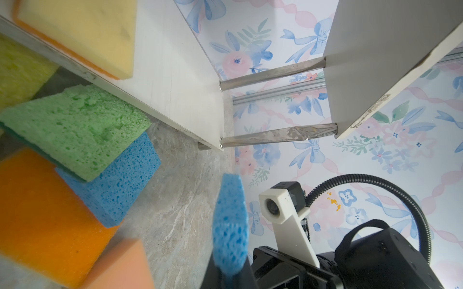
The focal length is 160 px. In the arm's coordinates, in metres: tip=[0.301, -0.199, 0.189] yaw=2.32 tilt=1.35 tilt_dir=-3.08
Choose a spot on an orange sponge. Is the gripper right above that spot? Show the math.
Orange sponge: pixel (55, 238)
Going straight down, the gripper lands at: (57, 236)
Gap right in the picture ~ -0.001 m
Gap up in the picture ~ -0.001 m
Picture right, in the arm's axes = (cos(yaw), sin(yaw)) = (cos(2.32), sin(2.32)) = (-0.681, 0.732)
Picture up, in the arm's axes = (-sin(yaw), cos(yaw)) = (-0.732, -0.681)
Move = gap right * picture right + gap up * picture up = -0.001 * (-0.681, 0.732) + (-0.001) * (-0.732, -0.681) = (0.001, 0.000) m
New position = tip + move = (0.301, -0.199) + (0.001, 0.000) = (0.302, -0.199) m
Length of the move = sqrt(0.001**2 + 0.000**2) = 0.001 m
Lined up (within 0.02 m)? 0.001 < 0.02, so yes
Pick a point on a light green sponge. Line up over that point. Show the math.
Light green sponge: pixel (79, 125)
Going straight down, the gripper lands at: (57, 236)
Gap right in the picture ~ -0.024 m, ignoring height (the point only appears right of the landing spot because of the viewpoint)
Gap up in the picture ~ 0.087 m
Picture right, in the arm's axes = (cos(yaw), sin(yaw)) = (cos(2.32), sin(2.32)) = (-0.681, 0.732)
Picture up, in the arm's axes = (-sin(yaw), cos(yaw)) = (-0.732, -0.681)
Move = gap right * picture right + gap up * picture up = -0.024 * (-0.681, 0.732) + 0.087 * (-0.732, -0.681) = (-0.047, -0.077) m
New position = tip + move = (0.301, -0.199) + (-0.047, -0.077) = (0.254, -0.276) m
Length of the move = sqrt((-0.047)**2 + (-0.077)**2) = 0.090 m
Lined up before the move (within 0.02 m)? 0.090 >= 0.02, so no
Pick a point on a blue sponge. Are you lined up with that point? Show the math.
Blue sponge: pixel (110, 194)
Going straight down, the gripper lands at: (57, 236)
Gap right in the picture ~ 0.024 m
Gap up in the picture ~ 0.036 m
Picture right, in the arm's axes = (cos(yaw), sin(yaw)) = (cos(2.32), sin(2.32)) = (-0.681, 0.732)
Picture up, in the arm's axes = (-sin(yaw), cos(yaw)) = (-0.732, -0.681)
Move = gap right * picture right + gap up * picture up = 0.024 * (-0.681, 0.732) + 0.036 * (-0.732, -0.681) = (-0.043, -0.007) m
New position = tip + move = (0.301, -0.199) + (-0.043, -0.007) = (0.258, -0.206) m
Length of the move = sqrt((-0.043)**2 + (-0.007)**2) = 0.044 m
Lined up (within 0.02 m)? 0.044 >= 0.02, so no
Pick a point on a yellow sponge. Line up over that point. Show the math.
Yellow sponge: pixel (89, 28)
Going straight down, the gripper lands at: (57, 236)
Gap right in the picture ~ -0.059 m, ignoring height (the point only appears right of the landing spot because of the viewpoint)
Gap up in the picture ~ 0.137 m
Picture right, in the arm's axes = (cos(yaw), sin(yaw)) = (cos(2.32), sin(2.32)) = (-0.681, 0.732)
Picture up, in the arm's axes = (-sin(yaw), cos(yaw)) = (-0.732, -0.681)
Move = gap right * picture right + gap up * picture up = -0.059 * (-0.681, 0.732) + 0.137 * (-0.732, -0.681) = (-0.060, -0.136) m
New position = tip + move = (0.301, -0.199) + (-0.060, -0.136) = (0.241, -0.335) m
Length of the move = sqrt((-0.060)**2 + (-0.136)**2) = 0.149 m
Lined up before the move (within 0.02 m)? 0.149 >= 0.02, so no
